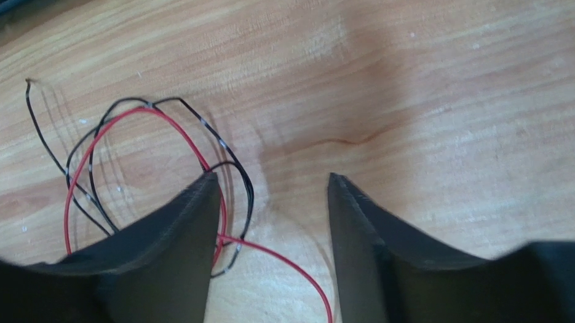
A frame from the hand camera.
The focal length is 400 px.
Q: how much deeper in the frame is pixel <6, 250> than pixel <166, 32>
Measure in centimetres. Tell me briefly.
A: About 4.0 cm further away.
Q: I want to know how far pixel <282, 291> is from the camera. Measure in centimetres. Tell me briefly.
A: 18.7 cm.
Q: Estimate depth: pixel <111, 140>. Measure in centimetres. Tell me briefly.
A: Maybe 19.9 cm.
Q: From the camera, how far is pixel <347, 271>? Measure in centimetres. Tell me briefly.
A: The camera is 11.0 cm from pixel <347, 271>.
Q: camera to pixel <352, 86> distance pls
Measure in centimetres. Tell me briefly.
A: I'd say 16.8 cm.
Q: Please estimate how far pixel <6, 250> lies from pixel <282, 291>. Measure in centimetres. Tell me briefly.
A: I get 16.5 cm.
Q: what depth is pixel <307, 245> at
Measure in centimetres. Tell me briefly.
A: Pixel <307, 245> sits about 18.1 cm away.
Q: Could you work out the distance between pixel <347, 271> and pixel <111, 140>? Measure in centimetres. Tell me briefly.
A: That's roughly 14.5 cm.
